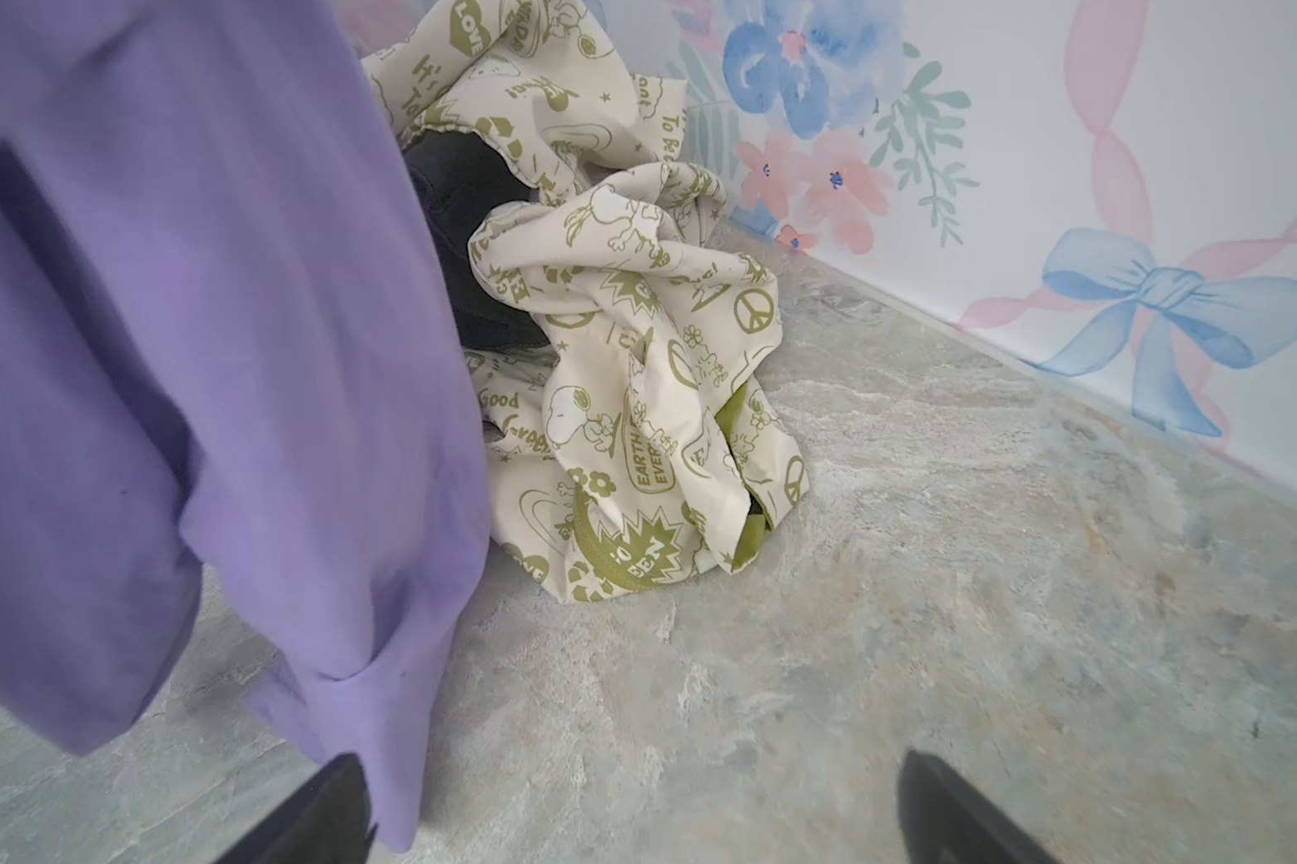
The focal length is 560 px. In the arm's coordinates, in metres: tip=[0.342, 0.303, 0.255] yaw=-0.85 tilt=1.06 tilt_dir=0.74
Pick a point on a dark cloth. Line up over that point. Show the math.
Dark cloth: pixel (466, 200)
Spot straight below the gripper: (645, 841)
Gap right in the image ≈ -0.101 m
Gap up in the image ≈ 0.298 m
Image right, in the arm's axes = (cos(yaw), sin(yaw)) = (cos(-0.85), sin(-0.85)) = (0.660, -0.751)
Image up, in the arm's axes = (-sin(yaw), cos(yaw)) = (0.751, 0.660)
Move = gap right × image right + gap up × image up = -0.101 × (0.660, -0.751) + 0.298 × (0.751, 0.660) = (0.157, 0.273) m
New position = tip + move = (0.342, 0.303) + (0.157, 0.273) = (0.499, 0.576) m
Length of the move = √(0.157² + 0.273²) = 0.315 m
Lined up to begin with (within 0.02 m)? 0.315 ≥ 0.02, so no
